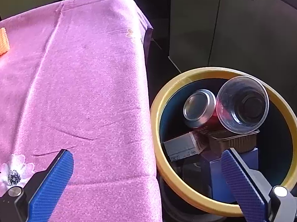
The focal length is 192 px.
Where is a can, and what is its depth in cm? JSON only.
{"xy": [197, 109], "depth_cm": 27.6}
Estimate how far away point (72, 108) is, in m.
0.198
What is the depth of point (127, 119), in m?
0.186
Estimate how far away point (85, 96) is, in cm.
20.9
